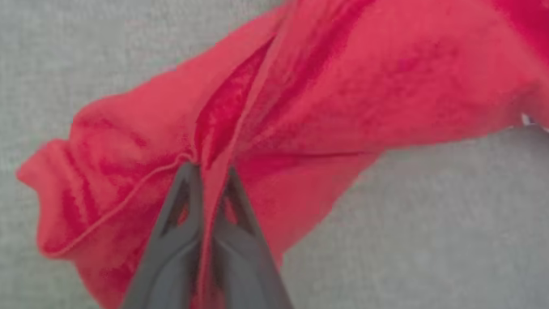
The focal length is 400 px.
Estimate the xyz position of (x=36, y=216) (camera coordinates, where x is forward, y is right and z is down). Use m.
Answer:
(0.136, -0.086, 0.023)

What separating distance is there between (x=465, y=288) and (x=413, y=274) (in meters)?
0.025

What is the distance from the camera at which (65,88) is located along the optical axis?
0.488 ft

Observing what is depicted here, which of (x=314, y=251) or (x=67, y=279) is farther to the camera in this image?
(x=314, y=251)

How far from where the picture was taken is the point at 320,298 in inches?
6.24

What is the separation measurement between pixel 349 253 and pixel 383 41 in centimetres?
8.4

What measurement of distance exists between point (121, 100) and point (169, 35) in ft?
0.145

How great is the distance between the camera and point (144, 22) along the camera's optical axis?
16.4cm

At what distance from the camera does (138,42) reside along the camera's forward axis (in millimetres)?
161

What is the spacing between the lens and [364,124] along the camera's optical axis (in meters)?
0.155

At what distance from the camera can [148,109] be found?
0.130 meters

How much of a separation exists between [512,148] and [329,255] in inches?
4.12

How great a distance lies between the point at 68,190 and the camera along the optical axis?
0.414 ft

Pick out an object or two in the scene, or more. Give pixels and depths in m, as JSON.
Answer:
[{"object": "garment", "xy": [438, 25], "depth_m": 0.164}]

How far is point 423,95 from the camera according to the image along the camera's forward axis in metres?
0.161

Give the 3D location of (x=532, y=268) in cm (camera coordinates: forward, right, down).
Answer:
(18.8, 11.3, 5.0)

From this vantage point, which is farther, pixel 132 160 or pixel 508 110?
pixel 508 110
